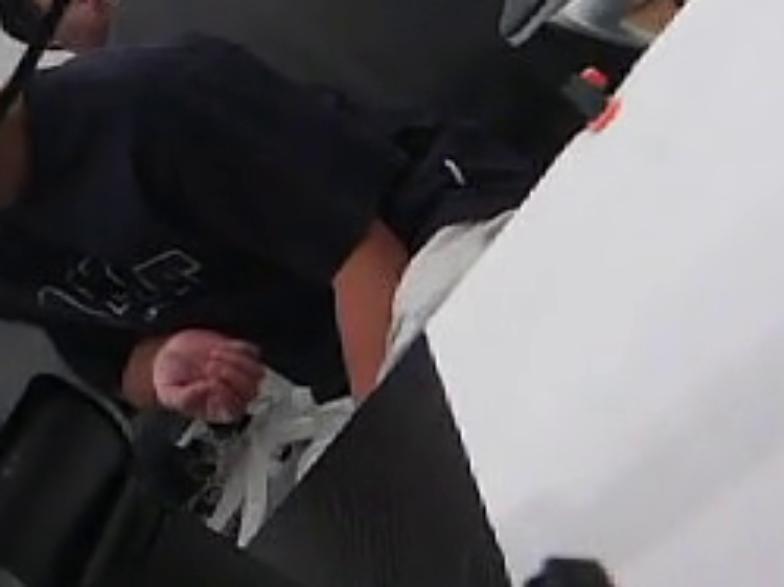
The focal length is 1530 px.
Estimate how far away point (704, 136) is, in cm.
55.8
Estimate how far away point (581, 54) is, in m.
1.641
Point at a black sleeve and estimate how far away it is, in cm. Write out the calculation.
Position in the image: (246, 155)
Edges: (138, 100), (367, 224)
Span in the image = √((367 − 138)² + (224 − 100)²) = 260 px
Real span ≈ 23.0 cm
Depth = focal length × real span / span in the image = 1530 × 23.0 / 260 = 135.3 cm
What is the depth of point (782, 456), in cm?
37.7
